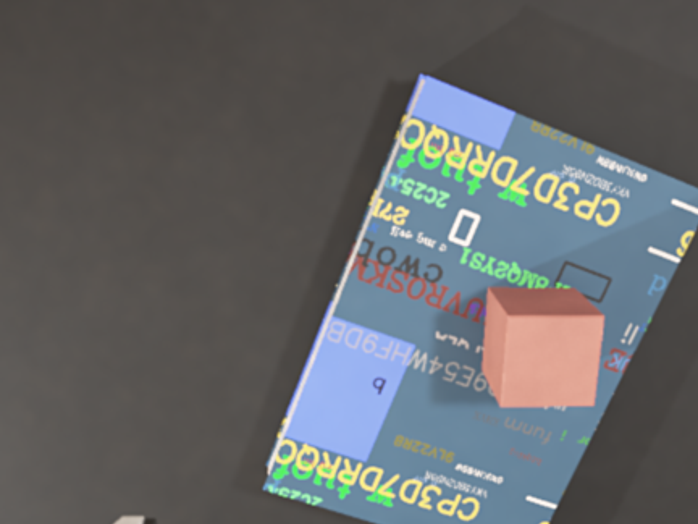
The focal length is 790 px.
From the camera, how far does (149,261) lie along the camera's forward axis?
44.6 centimetres

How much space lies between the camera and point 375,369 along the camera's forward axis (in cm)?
43.8

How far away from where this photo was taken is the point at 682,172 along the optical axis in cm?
44.3

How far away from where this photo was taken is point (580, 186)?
415 mm

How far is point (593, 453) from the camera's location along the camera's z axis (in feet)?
1.60

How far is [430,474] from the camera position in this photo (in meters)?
0.46

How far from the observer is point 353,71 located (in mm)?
423

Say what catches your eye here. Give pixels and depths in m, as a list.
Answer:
- book (422,319): 0.431 m
- block (542,346): 0.385 m
